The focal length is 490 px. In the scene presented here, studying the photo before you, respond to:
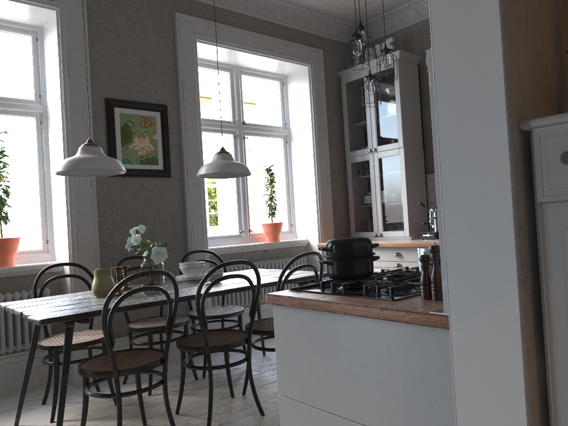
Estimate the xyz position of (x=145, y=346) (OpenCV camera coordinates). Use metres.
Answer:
(-1.27, 1.07, 3.92)

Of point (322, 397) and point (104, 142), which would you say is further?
point (104, 142)

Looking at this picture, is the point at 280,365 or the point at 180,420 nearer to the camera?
the point at 280,365

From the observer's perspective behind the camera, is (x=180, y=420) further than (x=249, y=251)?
No

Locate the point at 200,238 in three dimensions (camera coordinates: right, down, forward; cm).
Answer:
(-92, 23, 430)

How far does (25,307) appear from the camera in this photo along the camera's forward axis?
2671 mm

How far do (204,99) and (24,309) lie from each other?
22.7 feet

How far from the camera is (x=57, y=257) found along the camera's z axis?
3804mm

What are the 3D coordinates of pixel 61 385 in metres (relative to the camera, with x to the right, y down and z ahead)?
(-1.18, 0.84, 2.39)

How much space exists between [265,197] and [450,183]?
28.7 ft

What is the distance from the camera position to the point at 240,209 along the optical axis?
5101 millimetres

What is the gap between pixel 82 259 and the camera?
11.9 ft

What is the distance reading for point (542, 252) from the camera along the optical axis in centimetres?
103

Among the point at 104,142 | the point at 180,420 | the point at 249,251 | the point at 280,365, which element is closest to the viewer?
the point at 280,365

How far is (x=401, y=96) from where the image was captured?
4960 millimetres

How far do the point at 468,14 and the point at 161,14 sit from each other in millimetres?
3700

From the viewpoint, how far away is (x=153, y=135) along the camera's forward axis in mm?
4082

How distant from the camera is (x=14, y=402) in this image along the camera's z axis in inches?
130

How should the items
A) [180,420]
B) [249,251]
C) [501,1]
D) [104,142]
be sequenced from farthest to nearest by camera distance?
[249,251]
[104,142]
[180,420]
[501,1]

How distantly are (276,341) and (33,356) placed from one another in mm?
1937

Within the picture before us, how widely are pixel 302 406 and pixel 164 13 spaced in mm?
3687

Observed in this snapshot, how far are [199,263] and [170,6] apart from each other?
2337mm

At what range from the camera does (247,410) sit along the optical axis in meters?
2.93
